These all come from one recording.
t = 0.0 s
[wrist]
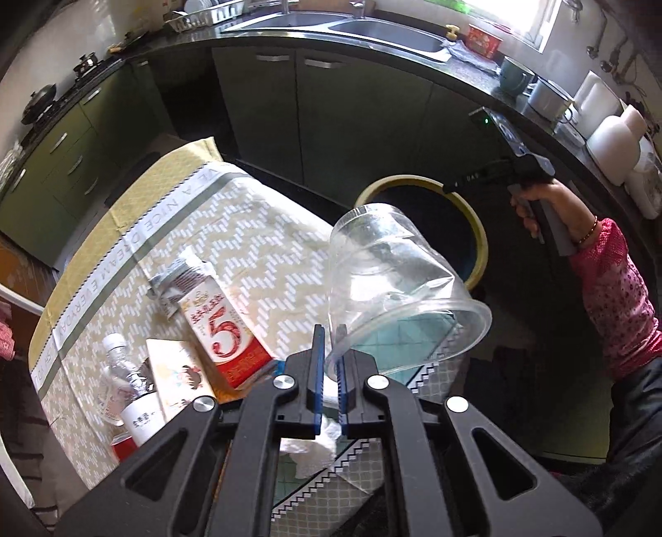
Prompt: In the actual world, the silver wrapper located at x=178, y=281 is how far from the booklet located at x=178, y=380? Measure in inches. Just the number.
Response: 4.5

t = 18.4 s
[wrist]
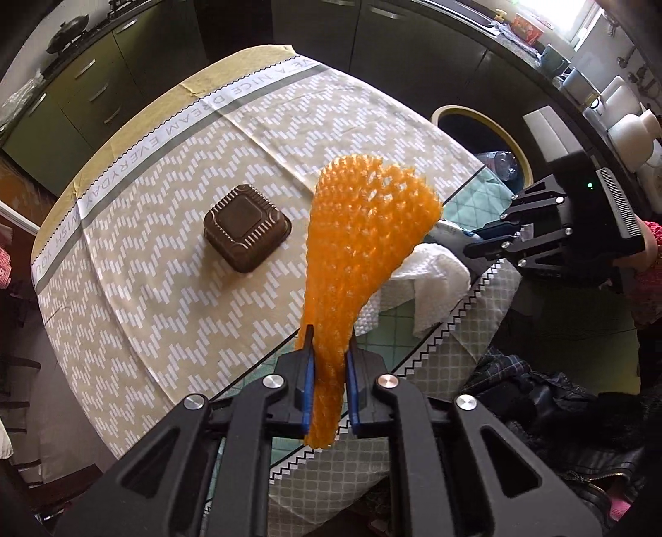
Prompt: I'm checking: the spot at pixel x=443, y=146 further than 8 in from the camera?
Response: Yes.

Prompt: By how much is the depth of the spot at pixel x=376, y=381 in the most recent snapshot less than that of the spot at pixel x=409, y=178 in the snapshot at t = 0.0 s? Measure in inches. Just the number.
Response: 13.3

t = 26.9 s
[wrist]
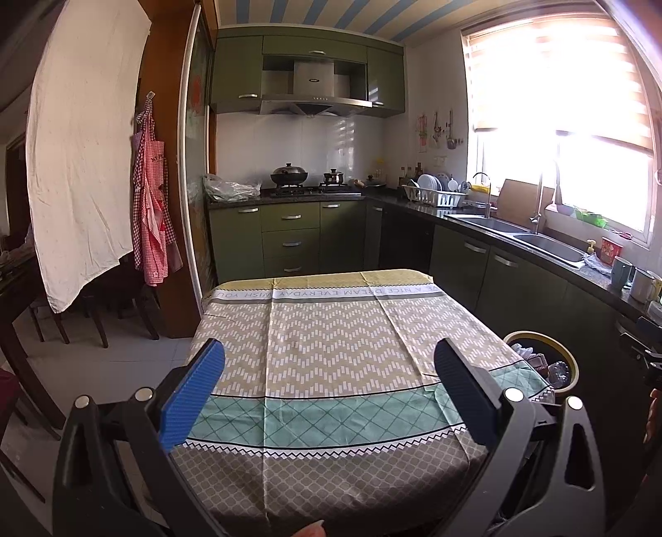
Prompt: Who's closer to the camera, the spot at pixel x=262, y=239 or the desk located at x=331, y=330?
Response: desk located at x=331, y=330

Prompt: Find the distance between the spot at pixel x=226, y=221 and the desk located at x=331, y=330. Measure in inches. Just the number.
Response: 63.9

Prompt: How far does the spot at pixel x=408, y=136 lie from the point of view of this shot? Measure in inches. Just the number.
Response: 81.8

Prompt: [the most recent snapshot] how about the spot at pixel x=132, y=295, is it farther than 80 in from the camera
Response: No.

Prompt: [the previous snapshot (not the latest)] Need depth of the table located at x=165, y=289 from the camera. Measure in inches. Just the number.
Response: 8.4

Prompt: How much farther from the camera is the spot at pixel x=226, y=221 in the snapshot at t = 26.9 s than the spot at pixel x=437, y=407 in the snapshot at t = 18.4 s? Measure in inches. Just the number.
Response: 68.5

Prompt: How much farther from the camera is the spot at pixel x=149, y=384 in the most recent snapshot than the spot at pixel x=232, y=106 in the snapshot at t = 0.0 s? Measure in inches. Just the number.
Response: 7.9

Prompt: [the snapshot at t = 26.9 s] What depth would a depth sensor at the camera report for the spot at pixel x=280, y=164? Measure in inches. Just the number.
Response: 88.1

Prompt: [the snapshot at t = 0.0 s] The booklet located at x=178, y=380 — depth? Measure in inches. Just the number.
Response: 7.7

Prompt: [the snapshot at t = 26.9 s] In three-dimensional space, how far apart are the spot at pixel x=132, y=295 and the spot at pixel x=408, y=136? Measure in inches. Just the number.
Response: 101.1

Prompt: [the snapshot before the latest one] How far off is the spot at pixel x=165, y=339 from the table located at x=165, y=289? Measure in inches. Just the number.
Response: 1.9

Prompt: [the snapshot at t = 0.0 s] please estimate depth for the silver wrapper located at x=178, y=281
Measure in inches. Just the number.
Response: 10.0

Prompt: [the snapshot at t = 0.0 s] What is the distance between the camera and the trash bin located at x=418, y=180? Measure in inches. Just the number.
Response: 16.3

